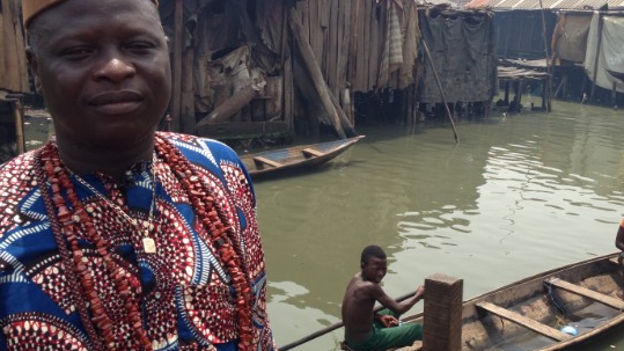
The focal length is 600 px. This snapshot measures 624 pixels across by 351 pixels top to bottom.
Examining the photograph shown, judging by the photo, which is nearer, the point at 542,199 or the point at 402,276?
the point at 402,276

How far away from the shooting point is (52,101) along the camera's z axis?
1.18 meters

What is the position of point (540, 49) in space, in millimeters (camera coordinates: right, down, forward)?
(11237, -6217, 29504)

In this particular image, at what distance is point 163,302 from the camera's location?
126 cm

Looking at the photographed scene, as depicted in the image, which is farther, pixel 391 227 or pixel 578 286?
pixel 391 227

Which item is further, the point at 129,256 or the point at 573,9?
the point at 573,9

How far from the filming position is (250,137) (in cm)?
1263

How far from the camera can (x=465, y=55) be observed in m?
18.4

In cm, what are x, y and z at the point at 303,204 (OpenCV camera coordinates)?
(-13, 45, 945)

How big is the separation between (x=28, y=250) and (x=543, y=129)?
60.6ft

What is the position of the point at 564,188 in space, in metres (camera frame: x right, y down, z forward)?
(4.71, 0.24, 11.20)

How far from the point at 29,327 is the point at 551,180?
11.9 meters

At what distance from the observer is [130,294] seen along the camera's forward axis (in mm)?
1205

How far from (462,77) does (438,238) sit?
37.4 feet

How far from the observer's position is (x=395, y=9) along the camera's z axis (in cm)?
1509

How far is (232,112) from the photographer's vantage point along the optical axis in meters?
12.1

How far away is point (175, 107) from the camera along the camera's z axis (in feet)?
37.4

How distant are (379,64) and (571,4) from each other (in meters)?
17.1

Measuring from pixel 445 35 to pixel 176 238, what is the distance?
1721 centimetres

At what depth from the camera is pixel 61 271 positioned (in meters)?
1.15

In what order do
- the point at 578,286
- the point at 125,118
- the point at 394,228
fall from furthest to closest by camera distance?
the point at 394,228
the point at 578,286
the point at 125,118

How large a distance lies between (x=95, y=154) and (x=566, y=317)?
6.11 meters

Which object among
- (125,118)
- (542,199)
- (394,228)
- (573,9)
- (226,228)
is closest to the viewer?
(125,118)
